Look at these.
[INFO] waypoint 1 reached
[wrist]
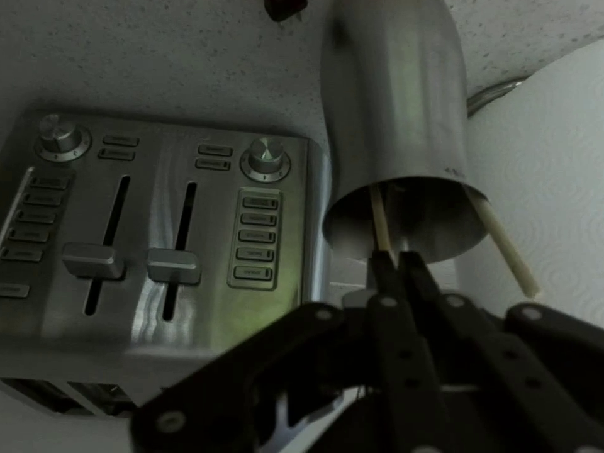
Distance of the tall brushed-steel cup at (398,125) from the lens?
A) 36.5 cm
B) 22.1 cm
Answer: B
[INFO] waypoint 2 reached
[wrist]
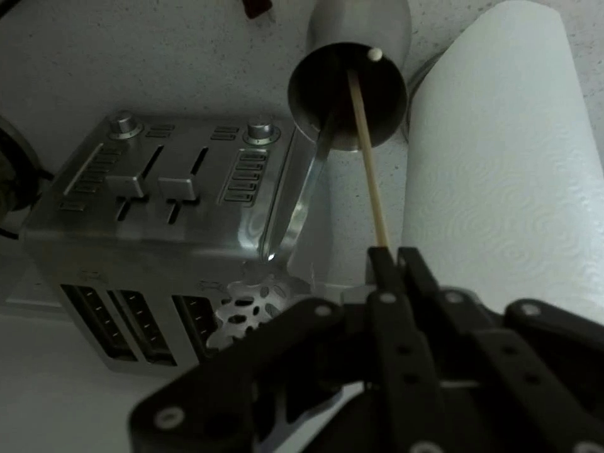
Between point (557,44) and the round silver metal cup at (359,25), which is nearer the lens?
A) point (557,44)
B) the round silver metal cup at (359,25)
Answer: B
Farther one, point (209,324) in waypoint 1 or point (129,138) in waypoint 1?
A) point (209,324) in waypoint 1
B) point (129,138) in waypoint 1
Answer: B
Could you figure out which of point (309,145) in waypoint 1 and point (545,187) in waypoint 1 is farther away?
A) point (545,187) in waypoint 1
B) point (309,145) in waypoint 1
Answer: B
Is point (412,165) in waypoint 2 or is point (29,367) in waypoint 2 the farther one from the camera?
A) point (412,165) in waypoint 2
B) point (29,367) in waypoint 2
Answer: B
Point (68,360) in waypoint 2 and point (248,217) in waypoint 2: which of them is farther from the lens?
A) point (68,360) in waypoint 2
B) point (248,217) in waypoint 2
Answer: A
